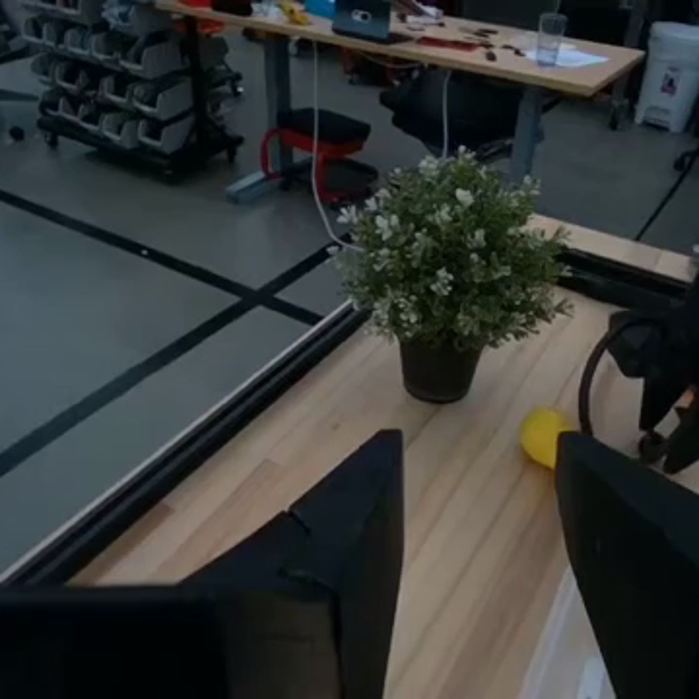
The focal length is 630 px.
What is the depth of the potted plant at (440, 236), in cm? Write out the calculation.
True span ≈ 15.5 cm
Edge pixels: (401, 171), (504, 340)
Span in the image = √((504 − 401)² + (340 − 171)²) = 198 px
Depth = focal length × true span / span in the image = 630 × 15.5 / 198 = 49.3 cm
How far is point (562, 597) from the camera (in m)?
0.44
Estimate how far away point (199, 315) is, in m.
2.21
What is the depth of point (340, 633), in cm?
6.1
